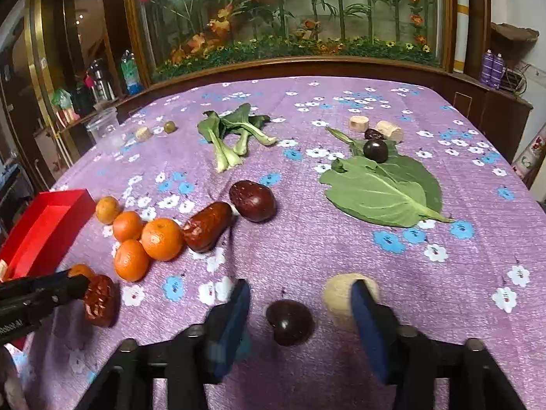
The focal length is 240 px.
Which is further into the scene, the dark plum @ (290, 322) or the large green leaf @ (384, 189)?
the large green leaf
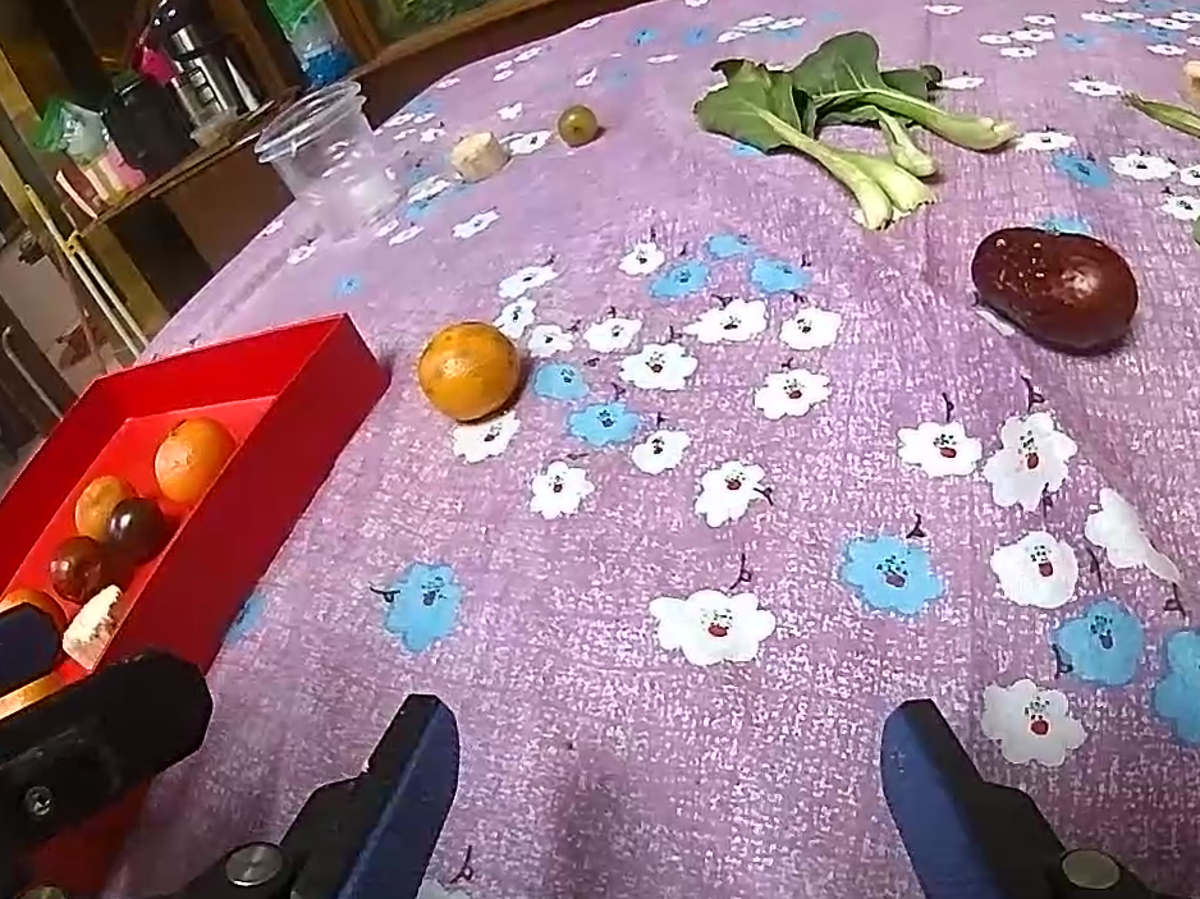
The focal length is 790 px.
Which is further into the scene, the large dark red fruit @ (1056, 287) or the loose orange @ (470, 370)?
the loose orange
